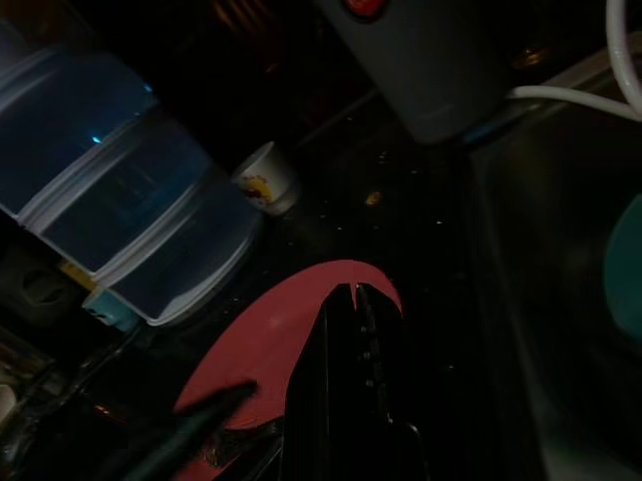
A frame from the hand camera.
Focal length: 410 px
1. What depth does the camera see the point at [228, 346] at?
The z-distance from the camera to the point at [228, 346] is 14.7 inches.
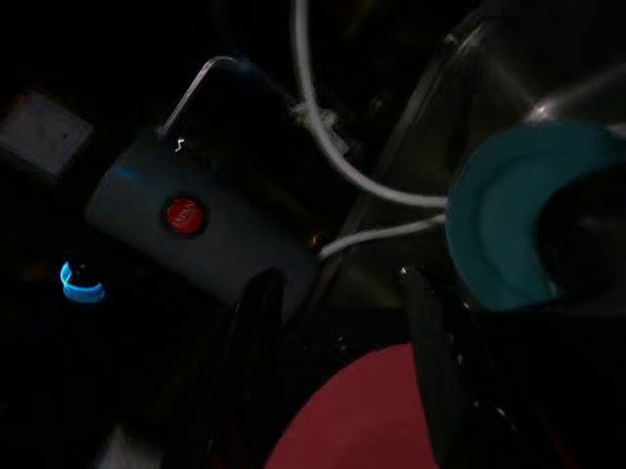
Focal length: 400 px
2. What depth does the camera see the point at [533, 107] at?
The z-distance from the camera to the point at [533, 107] is 21.0 inches.
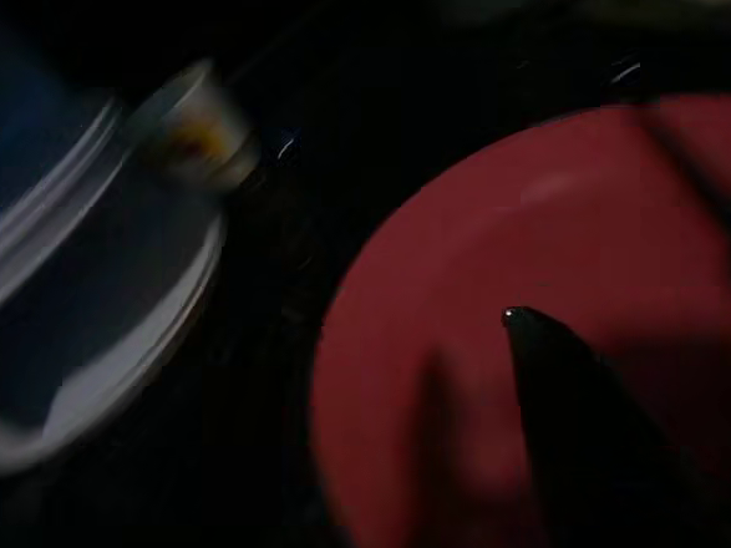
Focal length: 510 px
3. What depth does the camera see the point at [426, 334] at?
The z-distance from the camera to the point at [426, 334] is 8.5 inches.
